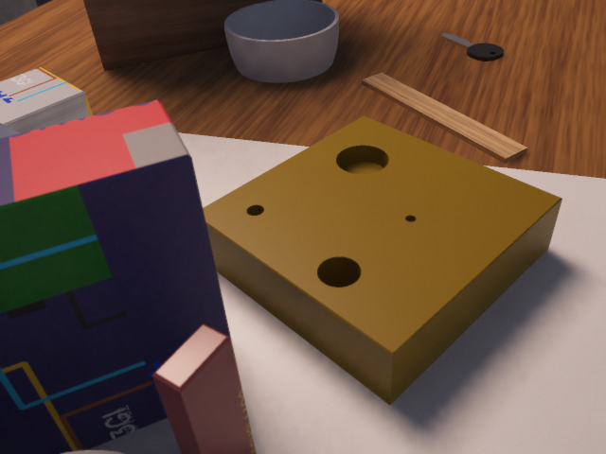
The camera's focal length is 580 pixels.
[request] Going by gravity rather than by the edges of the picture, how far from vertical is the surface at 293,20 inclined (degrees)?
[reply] About 7°
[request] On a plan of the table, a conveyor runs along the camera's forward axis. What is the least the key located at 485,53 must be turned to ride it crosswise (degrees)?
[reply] About 58°
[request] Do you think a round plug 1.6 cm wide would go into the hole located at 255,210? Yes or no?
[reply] No
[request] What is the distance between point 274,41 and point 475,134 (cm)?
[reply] About 14.6 cm
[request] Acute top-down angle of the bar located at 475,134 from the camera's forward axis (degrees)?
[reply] About 30°
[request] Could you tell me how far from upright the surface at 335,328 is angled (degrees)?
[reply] About 0°
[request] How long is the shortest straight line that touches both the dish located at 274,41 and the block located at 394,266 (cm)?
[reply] About 10.8 cm
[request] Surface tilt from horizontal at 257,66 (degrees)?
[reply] About 80°
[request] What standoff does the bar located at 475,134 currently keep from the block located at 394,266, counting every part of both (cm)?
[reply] About 4.8 cm
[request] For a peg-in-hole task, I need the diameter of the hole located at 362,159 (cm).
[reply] About 2.5 cm
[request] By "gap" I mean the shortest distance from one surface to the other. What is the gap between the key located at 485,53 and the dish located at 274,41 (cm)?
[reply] About 8.4 cm
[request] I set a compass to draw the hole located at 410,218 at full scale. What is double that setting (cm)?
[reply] About 0.4 cm
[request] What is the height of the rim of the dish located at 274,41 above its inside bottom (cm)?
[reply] About 2.9 cm
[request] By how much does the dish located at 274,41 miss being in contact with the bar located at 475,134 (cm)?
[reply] About 3.2 cm
